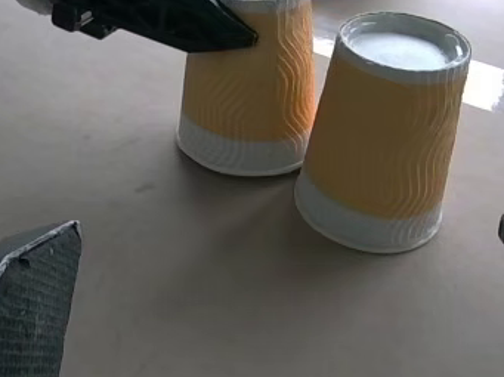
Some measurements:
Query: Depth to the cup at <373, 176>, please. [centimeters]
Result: approximately 24.6 cm
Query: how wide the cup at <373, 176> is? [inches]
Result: approximately 2.3 in
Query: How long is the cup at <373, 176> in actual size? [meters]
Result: approximately 0.105 m
